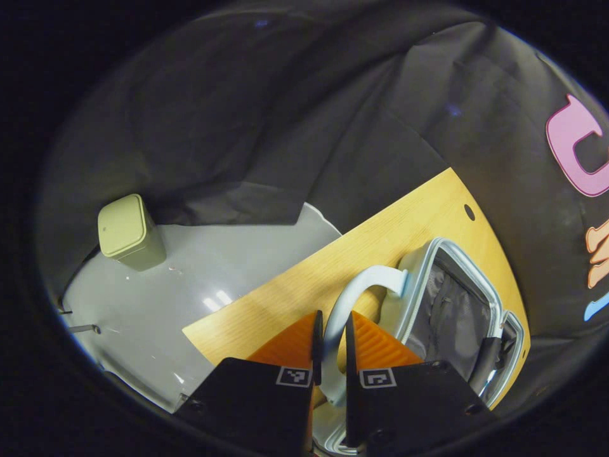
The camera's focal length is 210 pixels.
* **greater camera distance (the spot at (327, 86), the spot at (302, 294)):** the spot at (327, 86)
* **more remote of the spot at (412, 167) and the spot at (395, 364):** the spot at (412, 167)
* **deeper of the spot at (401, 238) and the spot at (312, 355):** the spot at (401, 238)
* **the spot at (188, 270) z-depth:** 79.5 cm
